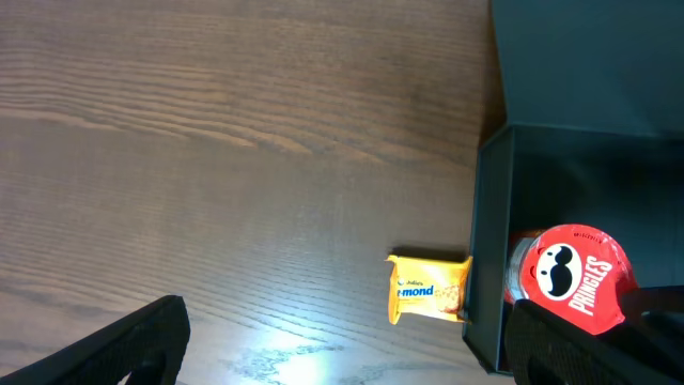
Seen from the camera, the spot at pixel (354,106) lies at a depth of 35.6 centimeters.
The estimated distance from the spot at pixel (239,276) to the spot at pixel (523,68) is 32.0 centimeters.
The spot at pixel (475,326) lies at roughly 29.3 centimeters from the camera.
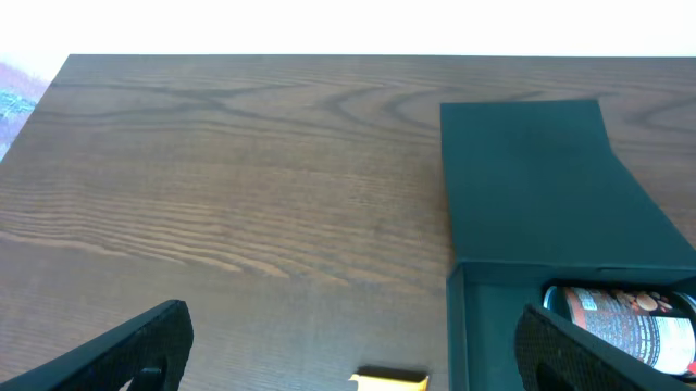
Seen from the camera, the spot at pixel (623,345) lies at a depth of 28.4 centimeters.
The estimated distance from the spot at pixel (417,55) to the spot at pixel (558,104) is 20.7 centimeters.
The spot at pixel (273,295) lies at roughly 40.6 centimeters from the camera.
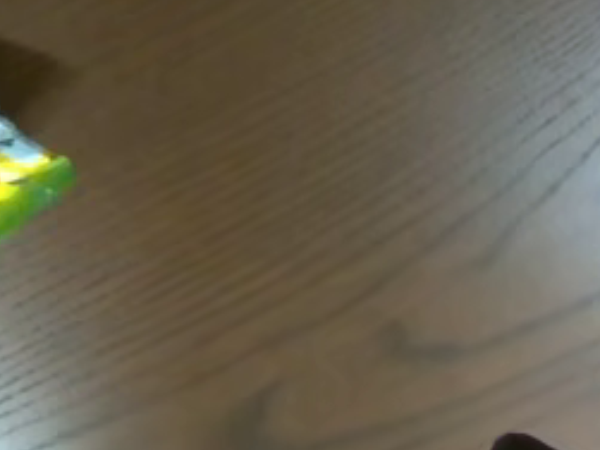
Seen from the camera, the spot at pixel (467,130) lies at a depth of 32.8 centimeters.
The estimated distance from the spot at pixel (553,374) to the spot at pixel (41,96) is 26.9 centimeters.
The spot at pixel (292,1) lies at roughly 27.6 centimeters from the camera.
